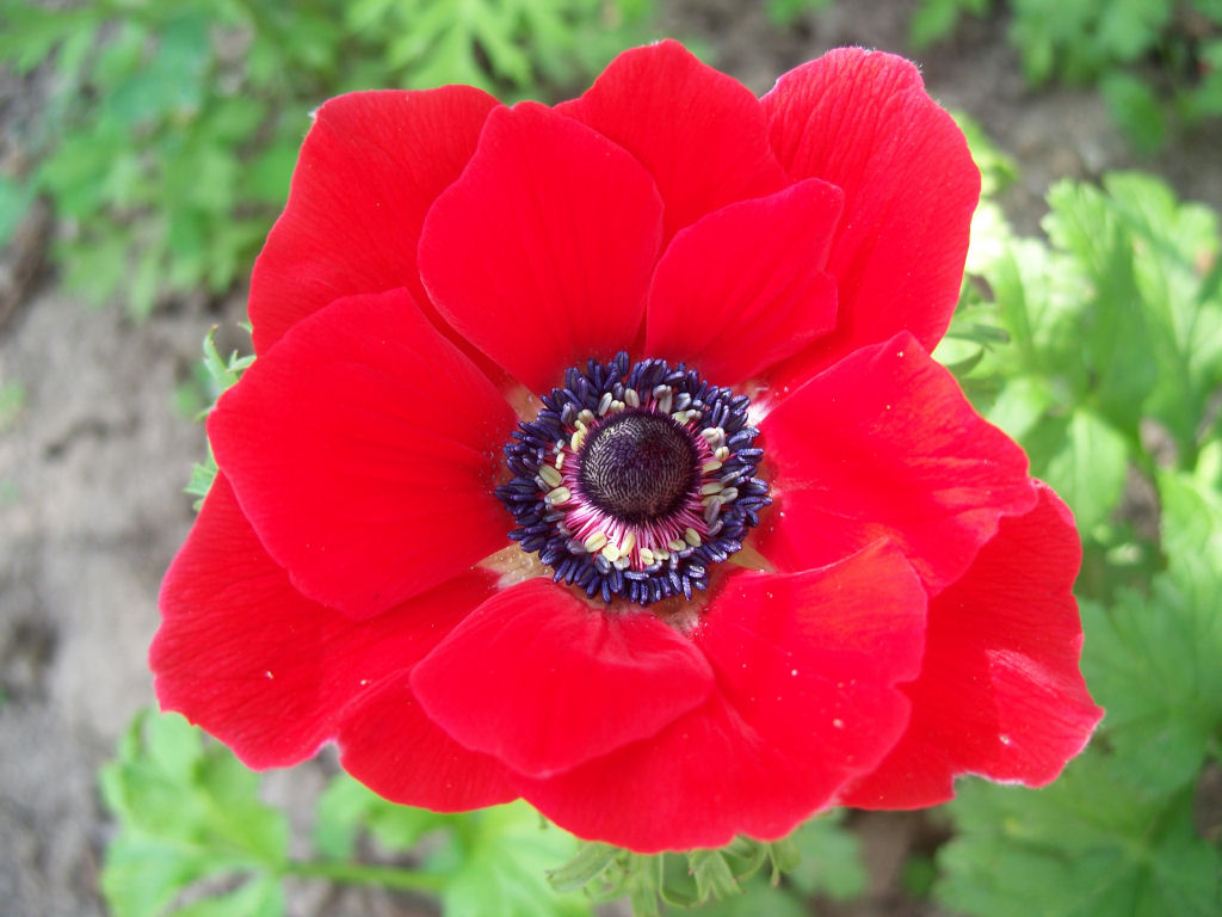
### Would the green stem located at x=366, y=874 be farther from the viewpoint than the red petal located at x=761, y=713?
yes

### Please tell me the depth of the dark flower center disc located at x=633, y=479 as seen from the camera. In centimetres, please.
about 13.8 centimeters

### Need depth of the point at x=575, y=565 from the camera. In centimetres, please.
about 13.5 centimeters

### What's the depth of the point at x=285, y=706 in this frame? In centimetres, please.
about 12.1 centimeters

### Can you estimate how far the red petal located at x=761, y=713 is from the green stem located at x=366, y=874? In centimetres, please.
about 9.3 centimeters

### The point at x=525, y=362 is how far from the dark flower center disc located at x=633, y=479? In centimetres, please.
about 1.5 centimeters

